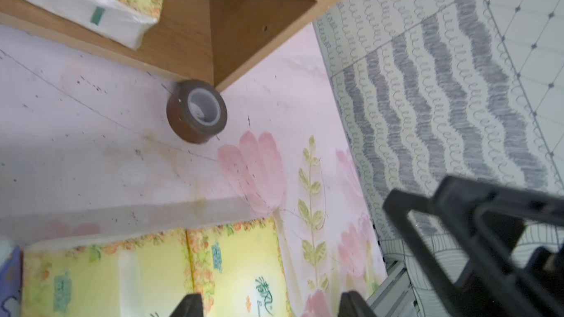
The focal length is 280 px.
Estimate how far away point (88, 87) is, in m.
0.234
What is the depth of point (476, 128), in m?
0.462
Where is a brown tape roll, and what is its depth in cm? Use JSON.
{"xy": [195, 106], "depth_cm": 27.7}
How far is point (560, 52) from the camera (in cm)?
39.0
